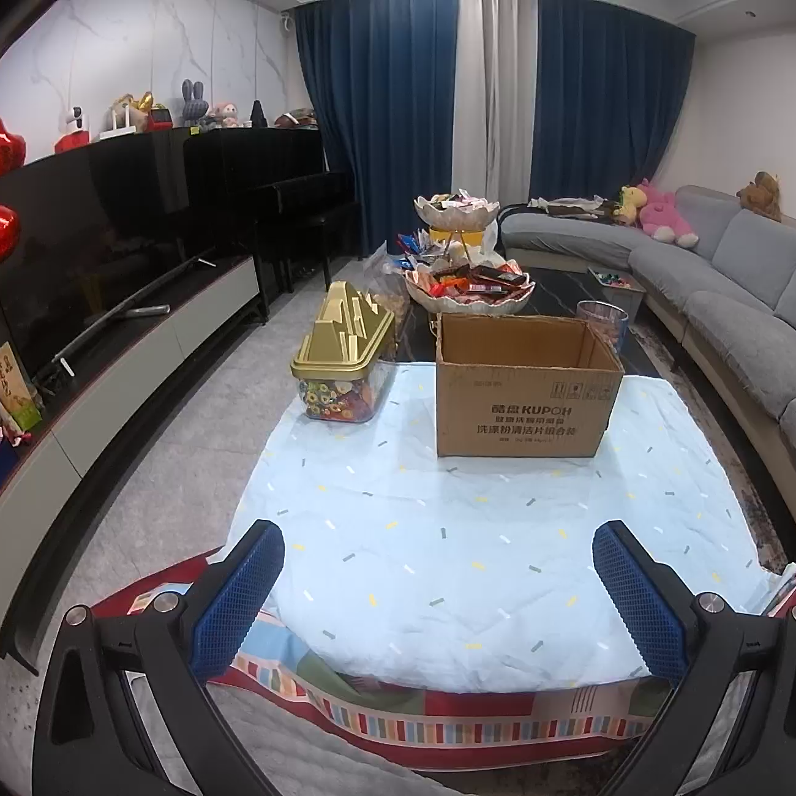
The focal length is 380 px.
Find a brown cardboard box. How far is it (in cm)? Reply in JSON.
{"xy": [529, 385], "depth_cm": 43.7}
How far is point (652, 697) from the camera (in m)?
0.295
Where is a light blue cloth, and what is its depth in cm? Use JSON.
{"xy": [498, 600], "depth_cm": 35.6}
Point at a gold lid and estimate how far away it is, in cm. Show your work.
Location: (352, 327)
Endpoints: (313, 326), (377, 358)
Apparent span = √((377 − 313)² + (358 − 326)²) = 72 px
Real span ≈ 10.5 cm
Depth = focal length × real span ÷ apparent span = 380 × 10.5 ÷ 72 = 55.4 cm
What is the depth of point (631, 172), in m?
2.148
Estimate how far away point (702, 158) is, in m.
1.868
